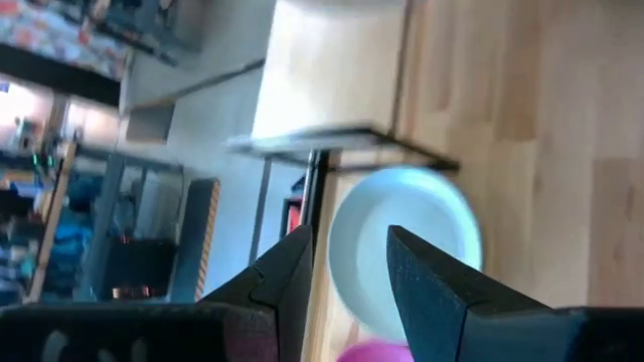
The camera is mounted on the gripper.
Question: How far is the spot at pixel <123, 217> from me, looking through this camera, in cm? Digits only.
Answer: 270.8

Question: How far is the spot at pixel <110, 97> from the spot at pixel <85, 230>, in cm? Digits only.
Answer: 262.3

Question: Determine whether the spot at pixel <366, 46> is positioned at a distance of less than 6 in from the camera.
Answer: no

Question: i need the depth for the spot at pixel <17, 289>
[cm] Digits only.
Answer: 227.0

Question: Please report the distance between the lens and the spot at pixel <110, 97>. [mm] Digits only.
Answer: 4495

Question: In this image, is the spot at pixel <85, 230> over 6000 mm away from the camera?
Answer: no

